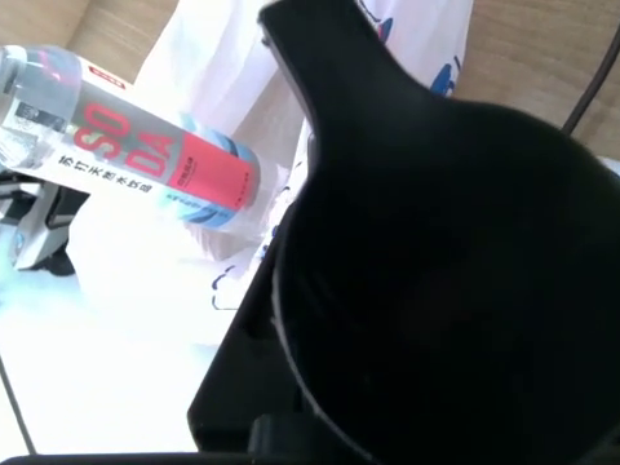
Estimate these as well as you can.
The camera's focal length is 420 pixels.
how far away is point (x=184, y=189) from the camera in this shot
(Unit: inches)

8.9

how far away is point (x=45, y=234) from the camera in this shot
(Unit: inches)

65.1

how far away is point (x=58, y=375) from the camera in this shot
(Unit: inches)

65.1

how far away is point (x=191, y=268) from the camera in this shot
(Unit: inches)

8.4

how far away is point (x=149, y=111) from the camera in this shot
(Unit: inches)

8.2

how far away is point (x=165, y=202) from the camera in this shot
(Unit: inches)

9.0

